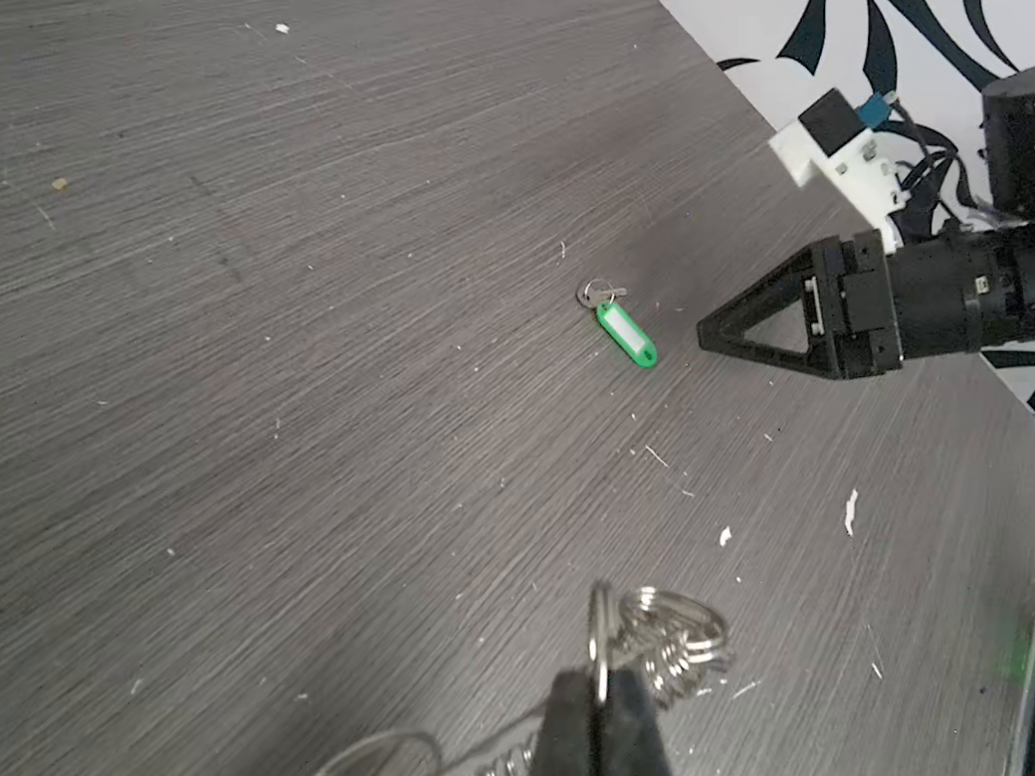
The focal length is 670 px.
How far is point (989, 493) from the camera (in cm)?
53.1
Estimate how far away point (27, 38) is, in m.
0.33
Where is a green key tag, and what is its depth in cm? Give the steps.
Position in the image: (598, 294)
Opposite edges: (590, 281), (657, 358)
Size in pixels = sqrt((657 - 590)^2 + (358 - 281)^2) = 102 px
Actual size: about 6.3 cm
Depth = focal length * actual size / size in pixels = 670 * 6.3 / 102 = 41.4 cm
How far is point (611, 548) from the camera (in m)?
0.34
